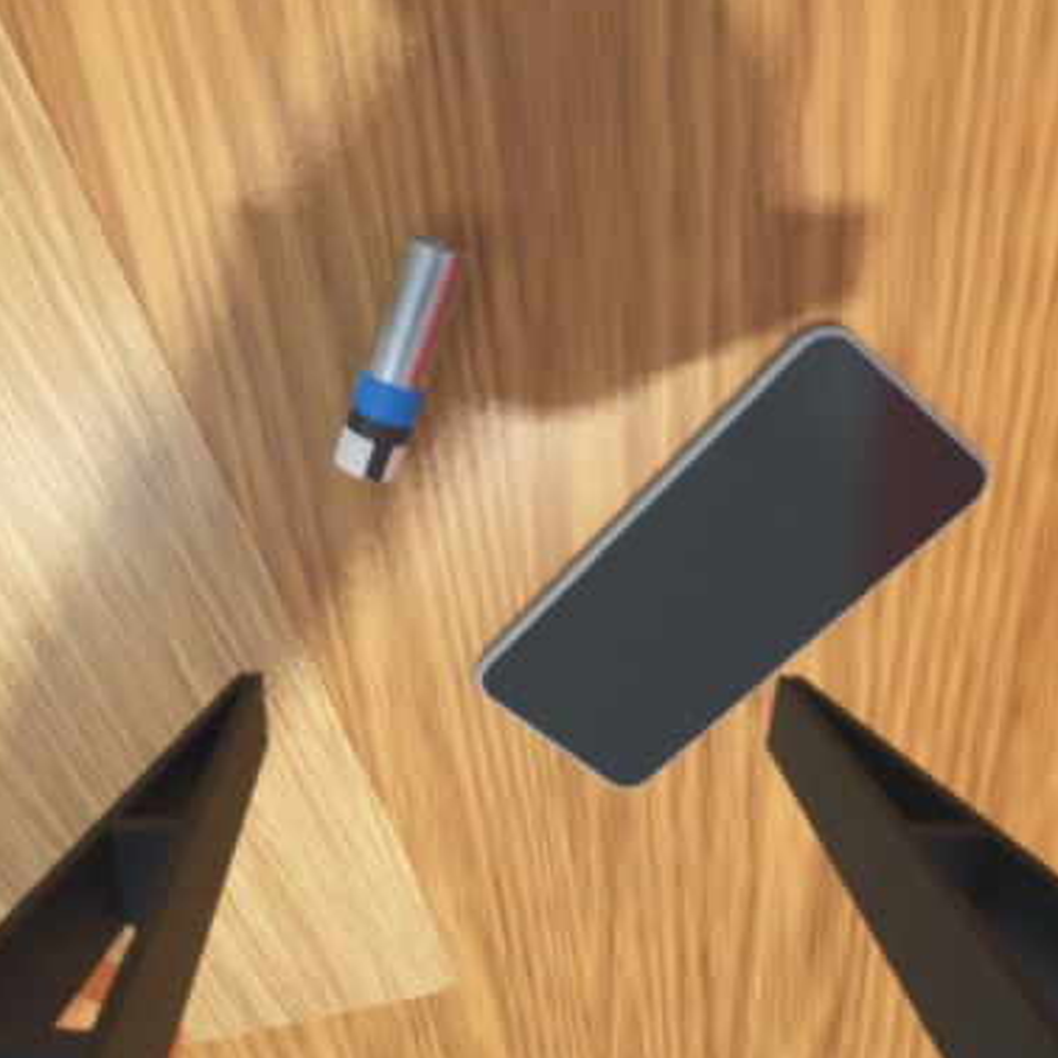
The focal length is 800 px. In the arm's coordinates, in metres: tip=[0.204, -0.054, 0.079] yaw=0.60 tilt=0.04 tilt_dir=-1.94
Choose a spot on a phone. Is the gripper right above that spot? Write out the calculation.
Phone: pixel (733, 559)
Going straight down, the gripper lands at: (496, 426)
Error right in the image: about 0.071 m
Error up in the image: about -0.038 m
Image right, in the arm's axes = (cos(yaw), sin(yaw)) = (cos(0.60), sin(0.60)) = (0.825, 0.565)
Image up, in the arm's axes = (-sin(yaw), cos(yaw)) = (-0.565, 0.825)
Move = error right * image right + error up * image up = 0.071 * (0.825, 0.565) + (-0.038) * (-0.565, 0.825) = (0.080, 0.009) m
Goal = tip + move = (0.204, -0.054) + (0.080, 0.009) = (0.284, -0.045) m
Length of the move = sqrt(0.080^2 + 0.009^2) = 0.081 m
Lined up (within 0.02 m)? 0.081 >= 0.02, so no
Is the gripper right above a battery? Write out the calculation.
Battery: pixel (402, 357)
Going straight down, the gripper lands at: (496, 426)
Error right in the image: about -0.026 m
Error up in the image: about 0.024 m
Image right, in the arm's axes = (cos(yaw), sin(yaw)) = (cos(0.60), sin(0.60)) = (0.825, 0.565)
Image up, in the arm's axes = (-sin(yaw), cos(yaw)) = (-0.565, 0.825)
Move = error right * image right + error up * image up = -0.026 * (0.825, 0.565) + 0.024 * (-0.565, 0.825) = (-0.035, 0.005) m
Goal = tip + move = (0.204, -0.054) + (-0.035, 0.005) = (0.169, -0.049) m
Length of the move = sqrt((-0.035)^2 + 0.005^2) = 0.035 m
Lined up (within 0.02 m)? 0.035 >= 0.02, so no
